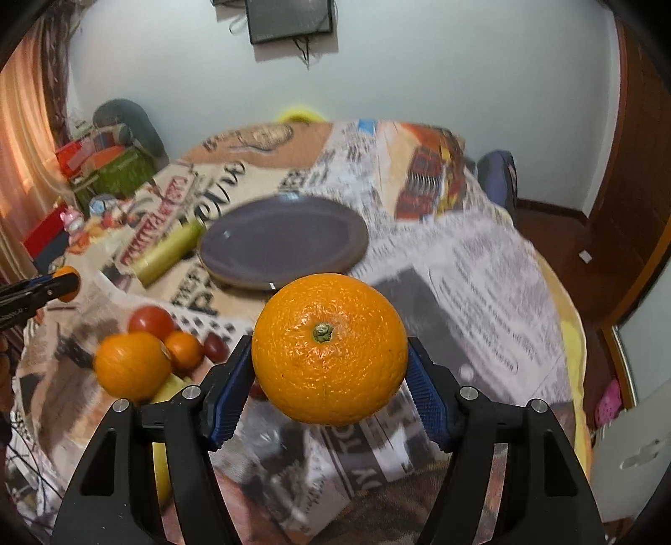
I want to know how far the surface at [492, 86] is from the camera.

About 33.8 inches

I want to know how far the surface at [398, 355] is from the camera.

About 3.7 inches

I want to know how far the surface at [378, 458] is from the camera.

About 5.5 inches

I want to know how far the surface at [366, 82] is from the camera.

About 38.9 inches

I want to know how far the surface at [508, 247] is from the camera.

About 10.5 inches

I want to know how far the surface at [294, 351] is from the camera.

About 3.5 inches

